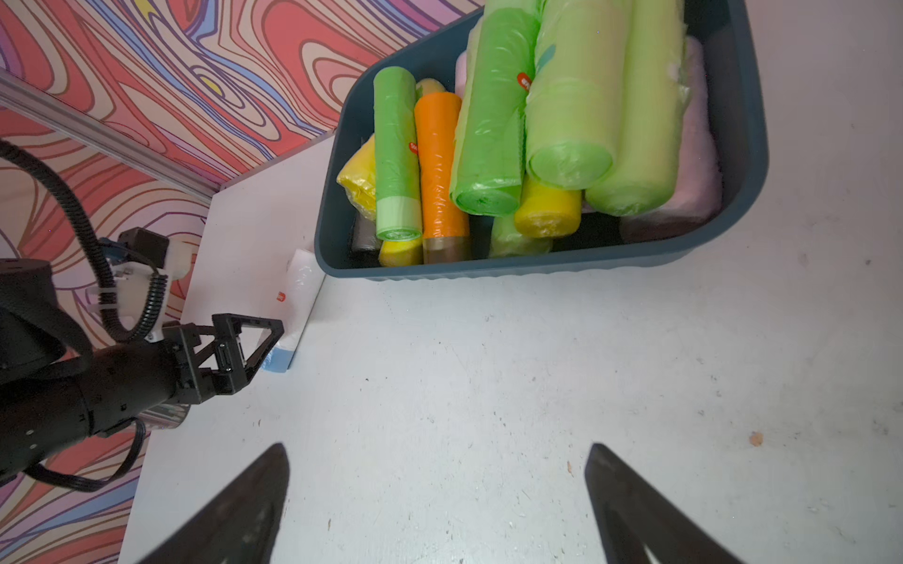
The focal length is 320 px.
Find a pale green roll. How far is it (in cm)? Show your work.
Location: (575, 100)
Edges: (531, 88), (623, 96)
Size in the image = sqrt((623 - 531)^2 + (96 - 88)^2) = 92 px
True size: about 5.2 cm
Depth = focal length * true size / size in the image = 320 * 5.2 / 92 = 18.1 cm
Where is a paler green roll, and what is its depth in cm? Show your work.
Location: (400, 222)
Edges: (375, 154), (416, 153)
Size in the image = sqrt((416 - 375)^2 + (154 - 153)^2) = 41 px
True size: about 3.8 cm
Depth = focal length * true size / size in the image = 320 * 3.8 / 41 = 29.7 cm
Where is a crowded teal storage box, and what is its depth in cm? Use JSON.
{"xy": [732, 34], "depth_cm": 19.0}
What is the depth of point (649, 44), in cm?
19.5
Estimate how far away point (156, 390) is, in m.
0.273
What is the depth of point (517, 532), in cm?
24.0
